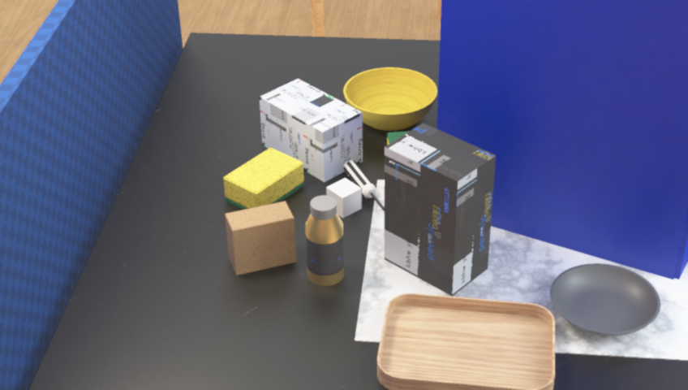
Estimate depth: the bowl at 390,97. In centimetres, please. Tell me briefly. 167 cm from the camera.
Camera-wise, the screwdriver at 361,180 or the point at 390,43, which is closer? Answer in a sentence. The screwdriver at 361,180 is in front.
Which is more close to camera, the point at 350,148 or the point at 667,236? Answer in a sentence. It looks like the point at 667,236 is nearer.
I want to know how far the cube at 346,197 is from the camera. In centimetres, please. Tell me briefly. Roughly 143 cm from the viewpoint.
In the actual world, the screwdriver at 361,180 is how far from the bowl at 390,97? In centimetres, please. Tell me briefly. 23 cm
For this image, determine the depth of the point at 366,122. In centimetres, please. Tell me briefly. About 159 cm from the camera.
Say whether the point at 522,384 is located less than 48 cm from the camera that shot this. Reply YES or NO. NO
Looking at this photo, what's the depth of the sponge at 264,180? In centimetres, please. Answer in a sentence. I'd say 145 cm.
